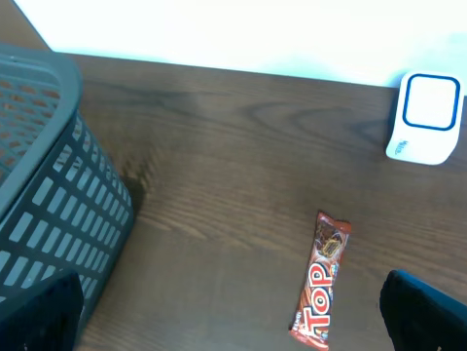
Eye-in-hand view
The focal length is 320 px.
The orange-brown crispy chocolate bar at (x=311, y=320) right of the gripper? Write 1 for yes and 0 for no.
1
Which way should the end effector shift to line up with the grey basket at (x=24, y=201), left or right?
left
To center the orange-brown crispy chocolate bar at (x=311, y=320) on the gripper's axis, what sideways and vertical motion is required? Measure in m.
right by 0.111 metres and down by 0.285 metres
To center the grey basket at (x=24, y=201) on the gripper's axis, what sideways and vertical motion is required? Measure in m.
left by 0.169 metres and down by 0.061 metres
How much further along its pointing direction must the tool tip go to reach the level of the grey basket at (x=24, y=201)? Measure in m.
0.153 metres
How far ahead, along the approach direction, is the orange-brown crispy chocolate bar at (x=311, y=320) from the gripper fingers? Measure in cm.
22.2 centimetres
